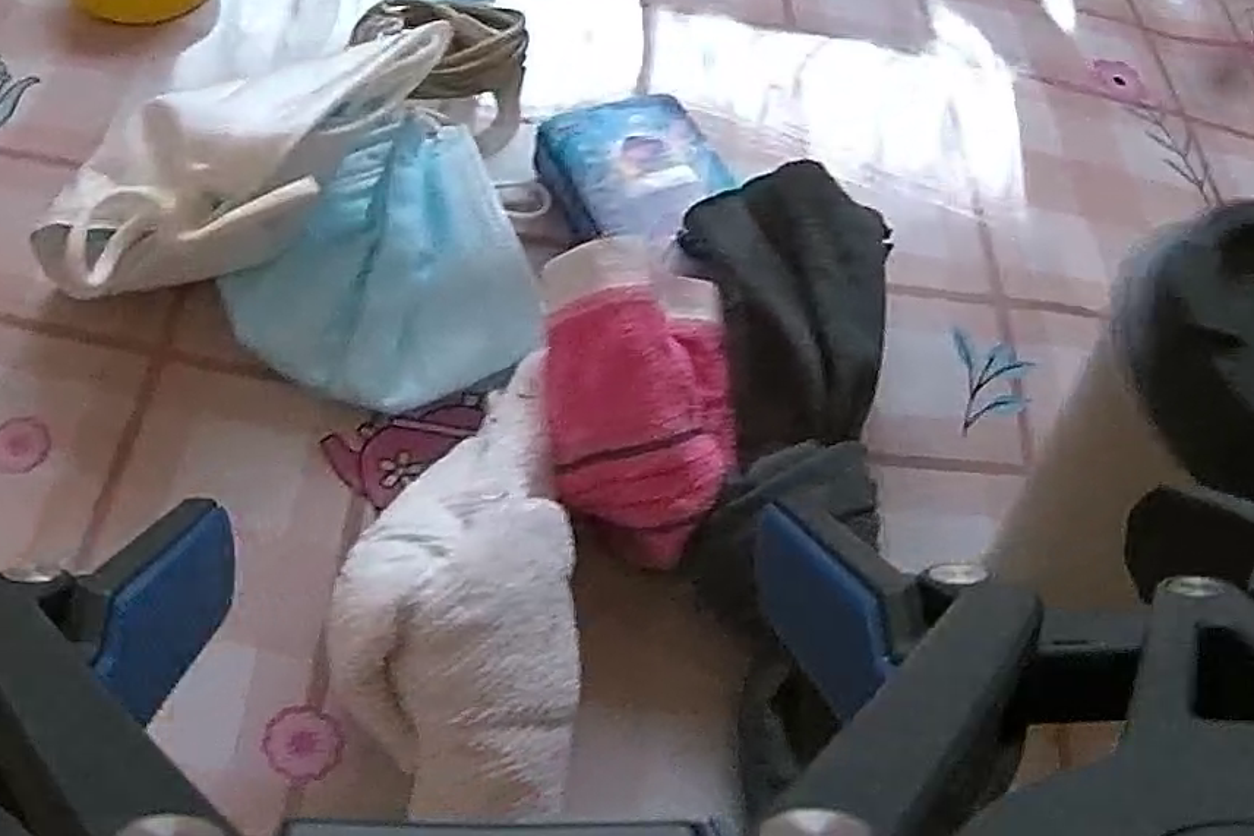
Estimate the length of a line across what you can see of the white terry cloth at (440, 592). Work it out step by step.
Physical size ≈ 5.2 cm
Endpoints: (332, 600), (567, 583)
Size in pixels = √((567 − 332)² + (600 − 583)²) = 236 px
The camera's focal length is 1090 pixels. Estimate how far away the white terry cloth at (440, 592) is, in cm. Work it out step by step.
Depth = focal length × physical size / size in pixels = 1090 × 5.2 / 236 = 24.0 cm
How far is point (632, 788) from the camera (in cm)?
24.1
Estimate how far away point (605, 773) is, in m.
0.243
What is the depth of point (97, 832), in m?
0.060
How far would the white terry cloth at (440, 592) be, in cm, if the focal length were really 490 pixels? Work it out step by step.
Depth = focal length × physical size / size in pixels = 490 × 5.2 / 236 = 10.8 cm
